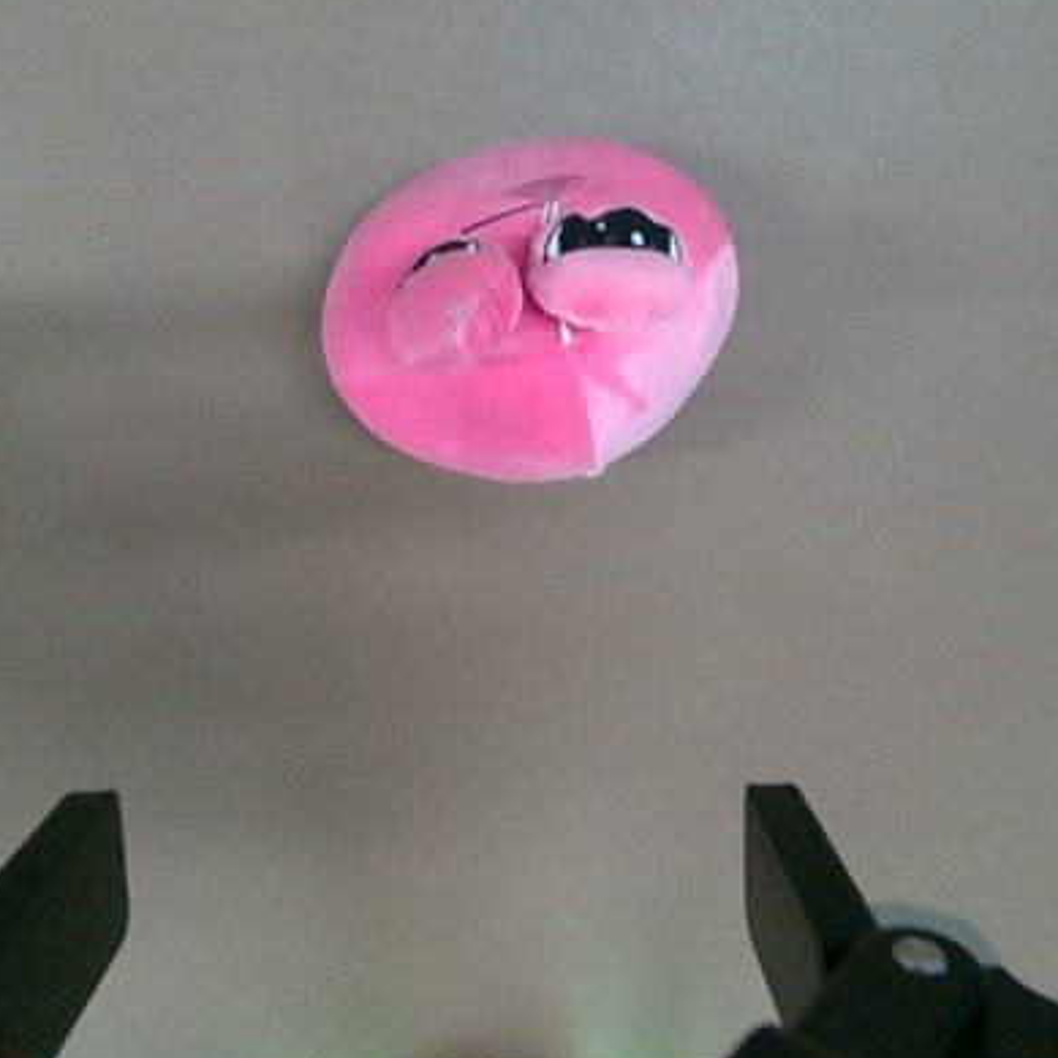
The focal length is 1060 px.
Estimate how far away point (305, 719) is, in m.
0.613
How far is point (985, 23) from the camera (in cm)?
50.6
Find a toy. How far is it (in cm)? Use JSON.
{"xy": [534, 303], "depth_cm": 38.8}
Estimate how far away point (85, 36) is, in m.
0.519
